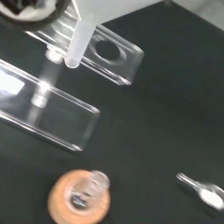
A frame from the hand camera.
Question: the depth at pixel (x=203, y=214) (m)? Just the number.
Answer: 0.499

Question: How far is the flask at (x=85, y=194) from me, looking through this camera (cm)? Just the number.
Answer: 38.2

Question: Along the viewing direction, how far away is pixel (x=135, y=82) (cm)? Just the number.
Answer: 61.9

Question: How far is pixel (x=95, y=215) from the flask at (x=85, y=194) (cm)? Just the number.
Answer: 3.6

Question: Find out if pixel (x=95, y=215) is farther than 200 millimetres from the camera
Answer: yes

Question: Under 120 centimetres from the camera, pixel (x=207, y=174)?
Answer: yes

